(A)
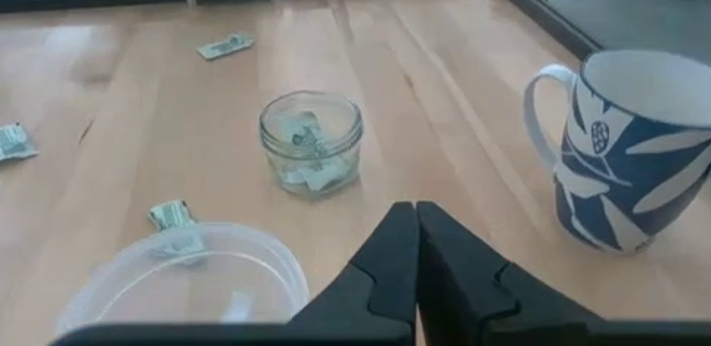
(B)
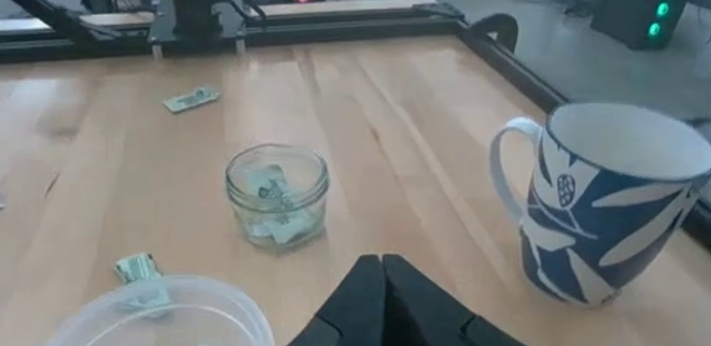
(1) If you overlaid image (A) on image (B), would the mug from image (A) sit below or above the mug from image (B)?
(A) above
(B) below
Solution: A
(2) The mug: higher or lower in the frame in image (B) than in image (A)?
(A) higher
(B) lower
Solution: B
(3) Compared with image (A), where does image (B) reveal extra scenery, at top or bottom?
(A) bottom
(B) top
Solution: B
